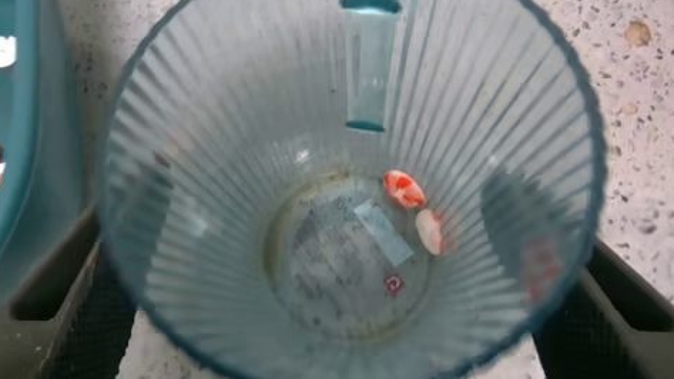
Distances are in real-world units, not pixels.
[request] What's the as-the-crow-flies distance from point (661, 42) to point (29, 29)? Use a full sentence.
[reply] The vector from point (661, 42) to point (29, 29) has a length of 0.229 metres.
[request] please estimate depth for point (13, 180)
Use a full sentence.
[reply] Point (13, 180) sits 0.107 metres from the camera.
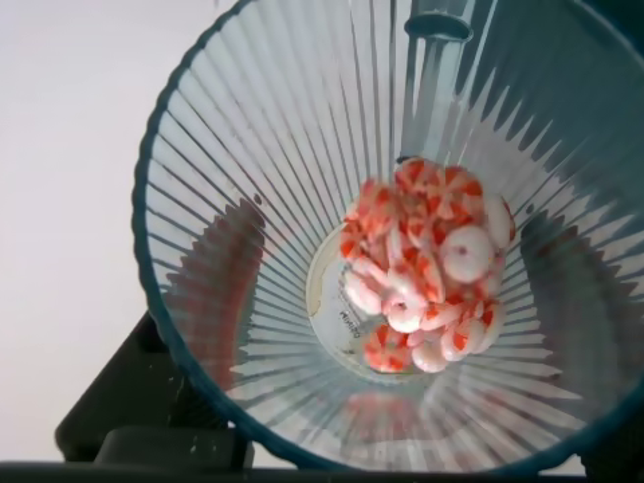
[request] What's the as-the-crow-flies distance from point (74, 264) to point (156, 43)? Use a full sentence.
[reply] The vector from point (74, 264) to point (156, 43) has a length of 0.153 metres.
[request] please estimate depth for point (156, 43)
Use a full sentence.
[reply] Point (156, 43) sits 0.268 metres from the camera.
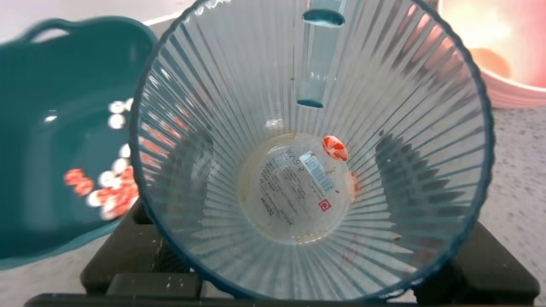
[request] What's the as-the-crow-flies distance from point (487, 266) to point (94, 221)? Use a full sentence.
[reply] The vector from point (487, 266) to point (94, 221) has a length of 0.302 metres.
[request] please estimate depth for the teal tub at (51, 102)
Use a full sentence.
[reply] The teal tub at (51, 102) sits 0.304 metres from the camera.
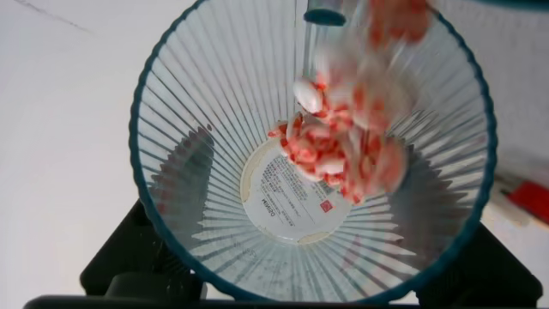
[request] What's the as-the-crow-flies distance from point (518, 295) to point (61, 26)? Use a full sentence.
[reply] The vector from point (518, 295) to point (61, 26) has a length of 0.303 metres.
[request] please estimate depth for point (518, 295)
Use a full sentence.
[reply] Point (518, 295) sits 0.064 metres from the camera.
